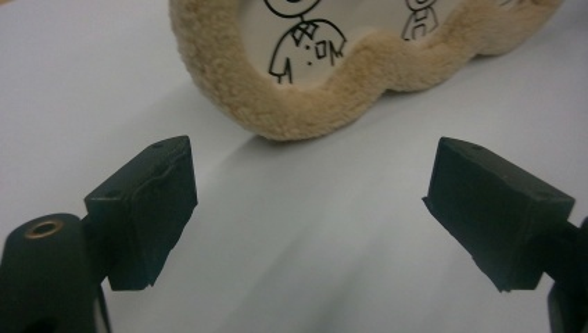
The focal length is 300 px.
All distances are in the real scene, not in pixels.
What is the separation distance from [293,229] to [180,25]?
98mm

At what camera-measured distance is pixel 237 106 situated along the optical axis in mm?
137

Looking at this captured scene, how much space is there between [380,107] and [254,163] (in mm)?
93

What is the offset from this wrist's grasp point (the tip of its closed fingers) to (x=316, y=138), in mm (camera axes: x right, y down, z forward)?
(9, -13, 75)

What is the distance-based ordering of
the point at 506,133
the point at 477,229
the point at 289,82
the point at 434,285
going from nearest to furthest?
the point at 477,229 < the point at 434,285 < the point at 289,82 < the point at 506,133

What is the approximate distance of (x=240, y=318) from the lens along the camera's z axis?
0.397 feet

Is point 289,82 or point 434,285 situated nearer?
point 434,285

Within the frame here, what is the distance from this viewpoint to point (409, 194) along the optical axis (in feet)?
0.518

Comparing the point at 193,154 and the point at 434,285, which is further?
the point at 193,154

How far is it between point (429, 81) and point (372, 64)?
0.186ft

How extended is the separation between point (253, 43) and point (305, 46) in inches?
1.14

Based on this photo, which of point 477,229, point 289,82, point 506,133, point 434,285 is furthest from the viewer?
point 506,133

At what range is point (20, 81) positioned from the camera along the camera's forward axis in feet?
0.706

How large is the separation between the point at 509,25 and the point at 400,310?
0.212m

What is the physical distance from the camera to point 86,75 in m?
0.220

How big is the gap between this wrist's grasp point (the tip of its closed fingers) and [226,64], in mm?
51

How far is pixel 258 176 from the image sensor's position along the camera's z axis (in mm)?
164

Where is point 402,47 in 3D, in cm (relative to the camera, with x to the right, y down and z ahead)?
(6.3, -6.9, 17.4)

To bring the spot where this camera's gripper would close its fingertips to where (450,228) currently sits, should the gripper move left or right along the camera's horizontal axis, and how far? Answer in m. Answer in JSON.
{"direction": "right", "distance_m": 0.042}

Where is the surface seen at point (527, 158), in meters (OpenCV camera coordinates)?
(0.136, -0.005, 0.174)

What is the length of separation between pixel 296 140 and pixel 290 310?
94 millimetres

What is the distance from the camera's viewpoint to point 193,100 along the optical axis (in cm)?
20.3

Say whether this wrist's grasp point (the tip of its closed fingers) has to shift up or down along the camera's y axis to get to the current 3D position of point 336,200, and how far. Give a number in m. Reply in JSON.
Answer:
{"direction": "down", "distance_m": 0.022}

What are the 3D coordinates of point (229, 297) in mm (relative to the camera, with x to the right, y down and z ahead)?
(-27, 55, 126)

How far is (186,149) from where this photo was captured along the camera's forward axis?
0.298 ft

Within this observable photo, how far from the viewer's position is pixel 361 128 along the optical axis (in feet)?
0.617

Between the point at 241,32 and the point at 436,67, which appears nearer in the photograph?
the point at 241,32
